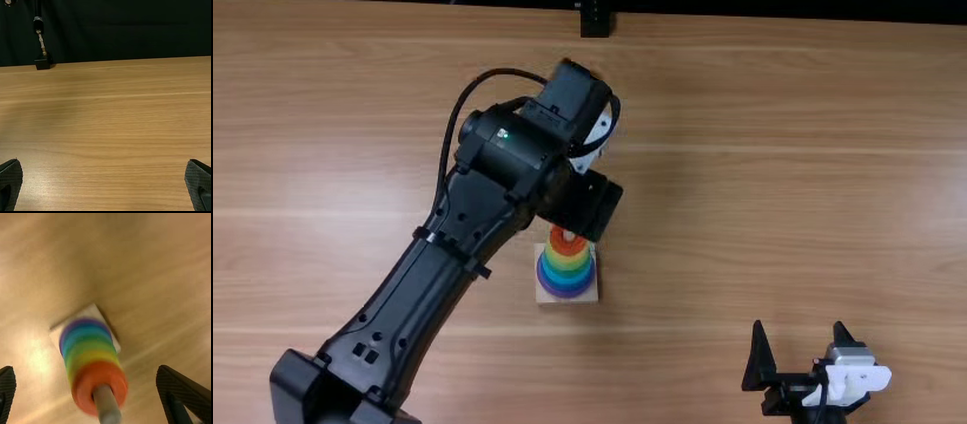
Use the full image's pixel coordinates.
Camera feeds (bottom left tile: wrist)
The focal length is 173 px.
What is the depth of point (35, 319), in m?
0.269
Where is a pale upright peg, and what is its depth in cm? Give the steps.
Location: (105, 399)
Opposite edges: (97, 409), (116, 402)
Apparent size = sqrt((116 - 97)^2 + (409 - 402)^2) = 20 px
Real size: about 1.3 cm
Distance from the camera = focal length * real size / apparent size = 173 * 1.3 / 20 = 11.2 cm
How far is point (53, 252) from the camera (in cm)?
25.6
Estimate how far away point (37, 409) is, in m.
0.293
